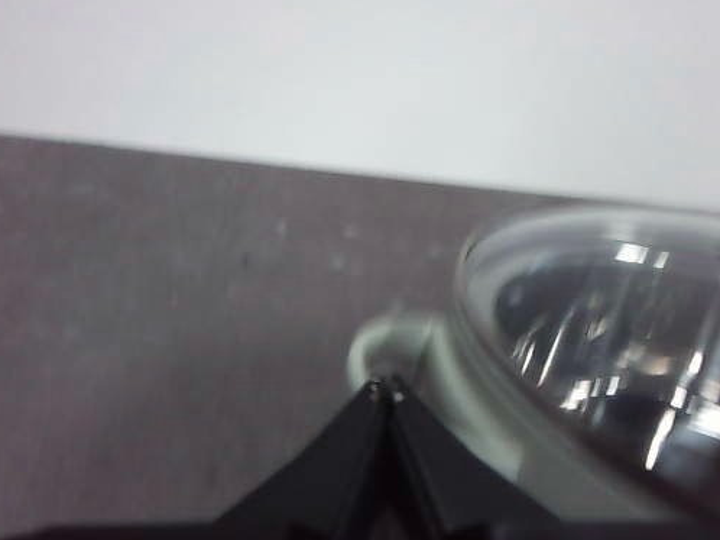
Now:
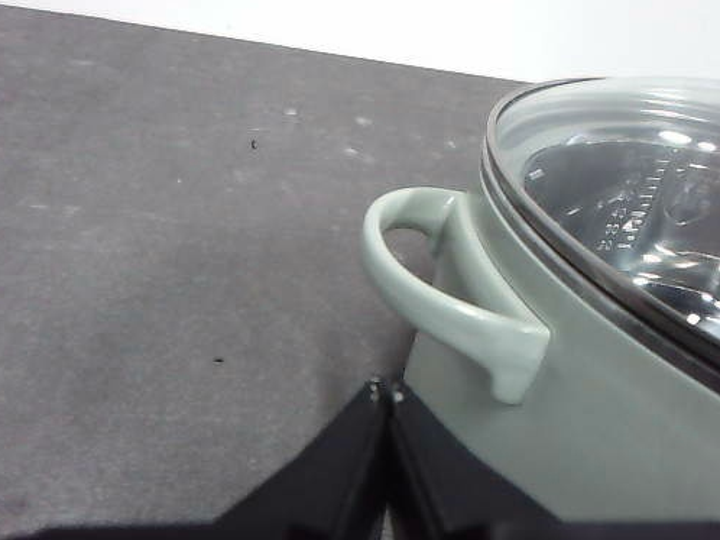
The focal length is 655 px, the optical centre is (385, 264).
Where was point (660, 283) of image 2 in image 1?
[627, 391]
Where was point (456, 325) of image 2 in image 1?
hidden
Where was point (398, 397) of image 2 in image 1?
on the gripper
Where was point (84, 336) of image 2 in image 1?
[81, 460]
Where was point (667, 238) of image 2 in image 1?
[634, 345]
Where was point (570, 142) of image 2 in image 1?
[534, 268]
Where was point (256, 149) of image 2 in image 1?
[248, 265]
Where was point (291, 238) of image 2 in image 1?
[281, 352]
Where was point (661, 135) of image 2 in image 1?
[616, 259]
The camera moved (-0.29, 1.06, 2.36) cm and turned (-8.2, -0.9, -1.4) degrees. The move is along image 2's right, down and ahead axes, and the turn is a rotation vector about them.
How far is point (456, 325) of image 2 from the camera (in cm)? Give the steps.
Same point in image 1: hidden, so can't triangulate
Depth by eye ~ 17.4 cm
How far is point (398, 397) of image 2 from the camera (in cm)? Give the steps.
Same point in image 1: it moves with the camera, so can't triangulate
Depth by eye ~ 11.7 cm
